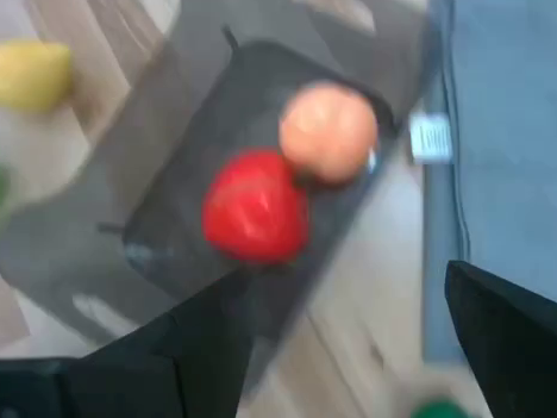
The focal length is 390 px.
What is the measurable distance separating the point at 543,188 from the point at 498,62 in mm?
81

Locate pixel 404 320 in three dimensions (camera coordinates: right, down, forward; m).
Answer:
(0.074, 0.066, 0.222)

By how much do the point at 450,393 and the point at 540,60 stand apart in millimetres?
204

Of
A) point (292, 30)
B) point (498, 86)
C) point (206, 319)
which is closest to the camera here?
point (206, 319)

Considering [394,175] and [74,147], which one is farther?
[74,147]

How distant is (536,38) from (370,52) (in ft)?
0.328

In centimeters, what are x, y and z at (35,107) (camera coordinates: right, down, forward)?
(-15.6, -6.6, 26.5)

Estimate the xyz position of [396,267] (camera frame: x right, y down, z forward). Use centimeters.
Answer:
(7.2, 3.5, 22.7)

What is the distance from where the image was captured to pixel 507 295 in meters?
0.076

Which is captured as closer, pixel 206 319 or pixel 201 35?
pixel 206 319

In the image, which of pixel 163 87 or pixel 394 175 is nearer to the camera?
pixel 394 175

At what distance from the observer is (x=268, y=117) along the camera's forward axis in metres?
0.256

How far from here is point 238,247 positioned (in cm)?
19.9

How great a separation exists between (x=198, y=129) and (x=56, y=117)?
4.11 inches

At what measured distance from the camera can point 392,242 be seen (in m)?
0.230

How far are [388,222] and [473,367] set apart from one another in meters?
0.149

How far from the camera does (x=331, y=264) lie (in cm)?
23.5

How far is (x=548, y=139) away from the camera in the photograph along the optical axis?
0.689 feet

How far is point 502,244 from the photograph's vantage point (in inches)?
8.17

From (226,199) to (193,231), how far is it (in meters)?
0.064

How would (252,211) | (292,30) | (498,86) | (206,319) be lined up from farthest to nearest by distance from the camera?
(292,30) > (498,86) > (252,211) > (206,319)

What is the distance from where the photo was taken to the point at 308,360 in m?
0.229

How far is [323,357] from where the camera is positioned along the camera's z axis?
8.98 inches
